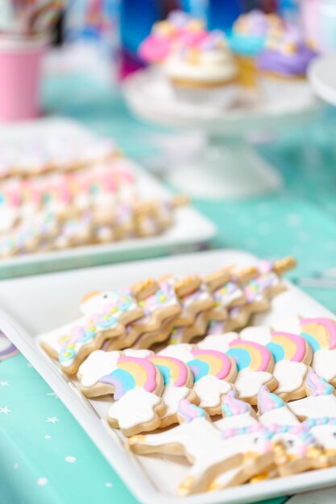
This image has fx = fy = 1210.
Q1. How long is the purple cupcake frosting in reality, in cm? Roughly is fine. Don't use digits.
A1. seven centimetres

Q2. I'd like the real length of the decorated sugar cookie at (201, 448), please. I need it in cm. Roughly is fine. Don't use digits.
A2. ten centimetres

Q3. How far apart are the purple cupcake frosting at (287, 56) and the decorated sugar cookie at (201, 448) in real space, point to point, in cm? Roughly is fine. Don't use digits.
A3. seventy-one centimetres

Q4. Does the decorated sugar cookie at (201, 448) or the white cake stand at (221, 133) sit farther from the camera?
A4. the white cake stand

